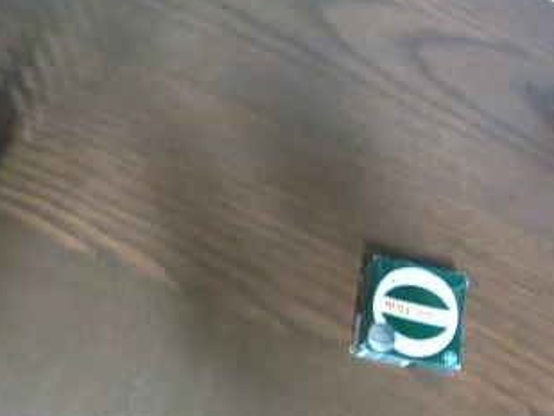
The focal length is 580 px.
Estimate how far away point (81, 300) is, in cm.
37.0
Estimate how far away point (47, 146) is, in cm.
39.7
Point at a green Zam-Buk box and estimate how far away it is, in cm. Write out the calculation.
Location: (411, 294)
Edge pixels: (358, 306), (461, 319)
Apparent span = √((461 - 358)² + (319 - 306)²) = 104 px
Real span ≈ 6.5 cm
Depth = focal length × real span / apparent span = 580 × 6.5 / 104 = 36.2 cm
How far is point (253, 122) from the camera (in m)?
0.42
